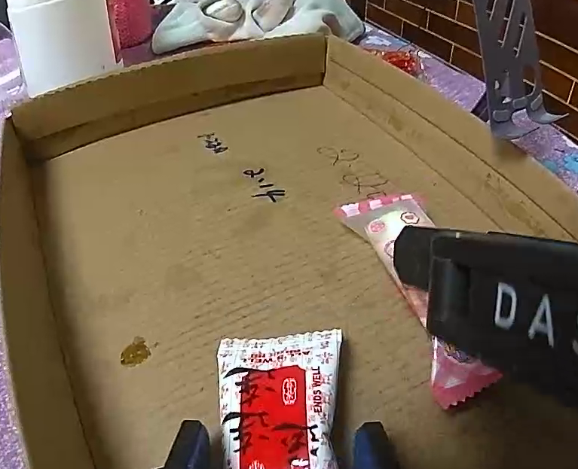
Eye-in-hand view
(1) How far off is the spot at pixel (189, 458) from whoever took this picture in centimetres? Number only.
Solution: 9.4
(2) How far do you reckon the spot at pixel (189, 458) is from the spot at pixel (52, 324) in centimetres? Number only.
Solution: 8.8
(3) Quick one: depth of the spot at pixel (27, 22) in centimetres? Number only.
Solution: 28.3
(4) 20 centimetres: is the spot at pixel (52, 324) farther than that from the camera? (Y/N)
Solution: N.
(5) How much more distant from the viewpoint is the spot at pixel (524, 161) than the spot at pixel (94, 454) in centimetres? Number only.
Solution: 7.0
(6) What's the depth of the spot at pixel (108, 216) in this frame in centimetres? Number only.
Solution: 20.2
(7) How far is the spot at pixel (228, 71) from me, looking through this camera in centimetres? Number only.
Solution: 27.2
